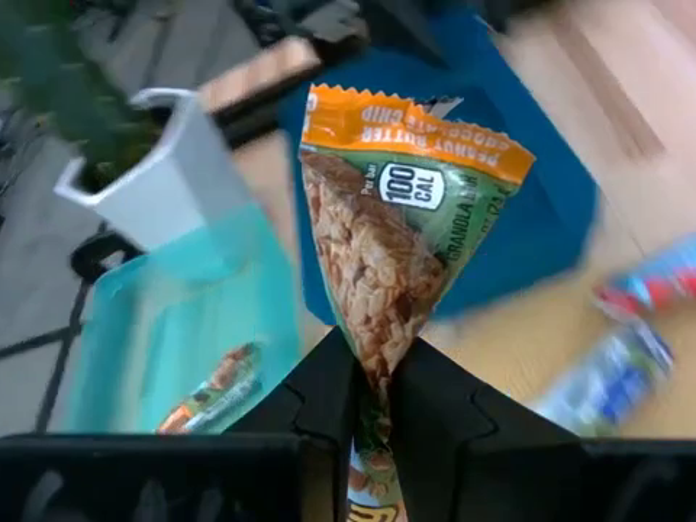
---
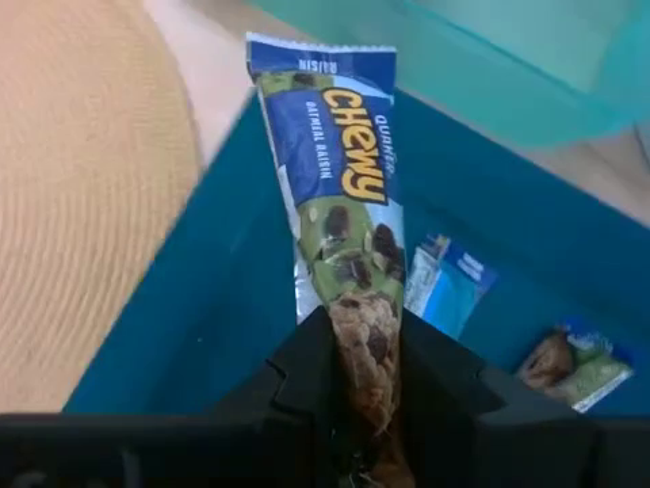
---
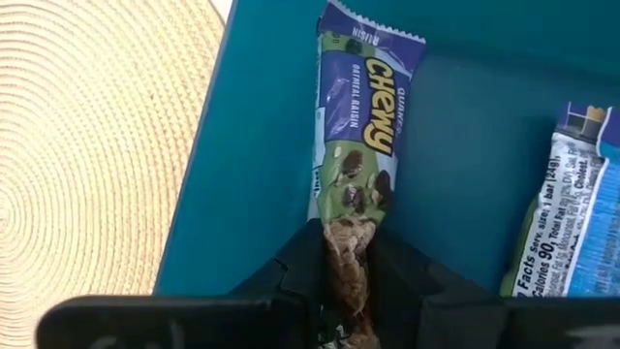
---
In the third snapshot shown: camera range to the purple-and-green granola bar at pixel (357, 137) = 0.09 metres
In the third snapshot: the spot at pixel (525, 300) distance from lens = 0.04 metres
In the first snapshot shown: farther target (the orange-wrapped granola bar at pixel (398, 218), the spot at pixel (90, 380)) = the spot at pixel (90, 380)
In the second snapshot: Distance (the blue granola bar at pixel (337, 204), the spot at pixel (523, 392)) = 0.05 metres
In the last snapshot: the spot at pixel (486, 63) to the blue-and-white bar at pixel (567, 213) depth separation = 0.02 metres
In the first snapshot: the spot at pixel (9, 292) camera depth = 2.50 metres
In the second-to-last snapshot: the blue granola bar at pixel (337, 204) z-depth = 0.10 metres
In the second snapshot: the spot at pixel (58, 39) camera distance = 0.23 metres
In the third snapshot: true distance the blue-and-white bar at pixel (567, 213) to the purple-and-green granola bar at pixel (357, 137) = 0.06 metres
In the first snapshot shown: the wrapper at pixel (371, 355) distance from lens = 0.09 metres
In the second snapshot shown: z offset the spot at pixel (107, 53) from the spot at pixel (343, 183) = 0.12 metres
